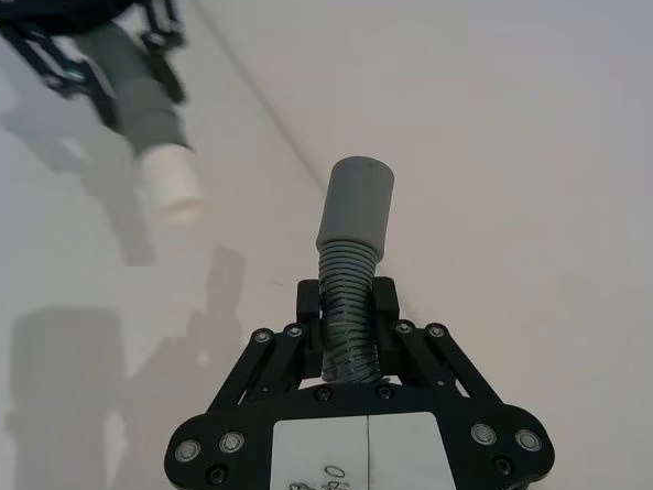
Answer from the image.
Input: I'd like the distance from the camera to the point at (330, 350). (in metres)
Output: 0.151 m.
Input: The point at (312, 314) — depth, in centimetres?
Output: 15.5 cm.
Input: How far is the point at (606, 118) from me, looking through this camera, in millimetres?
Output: 371 mm.
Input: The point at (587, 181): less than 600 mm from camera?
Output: Yes.
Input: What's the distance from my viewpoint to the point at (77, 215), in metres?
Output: 0.274 m.
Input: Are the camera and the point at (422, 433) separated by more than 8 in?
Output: No.
